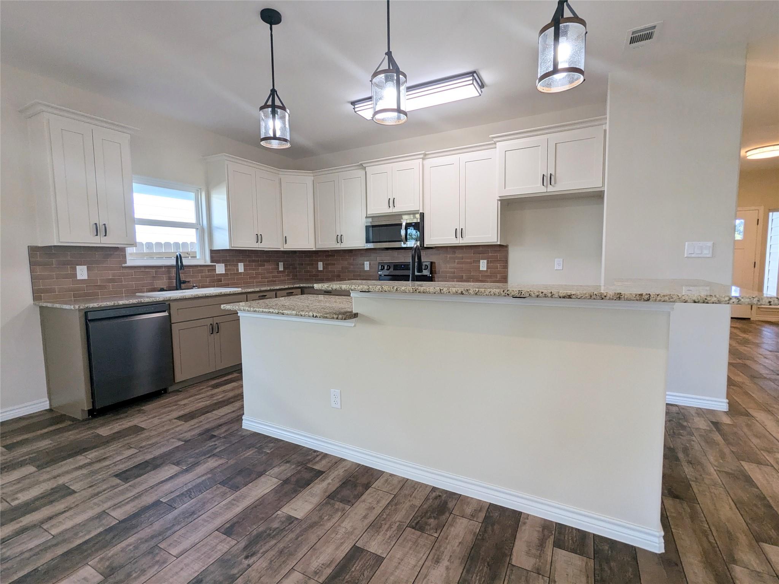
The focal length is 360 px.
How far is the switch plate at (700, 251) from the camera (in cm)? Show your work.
Edges: (684, 250), (713, 250)
Physical size ~ 22.1 cm
Size in pixels = 713 - 684 = 29 px
Distance = focal length * physical size / size in pixels = 360 * 22.1 / 29 = 274.3 cm
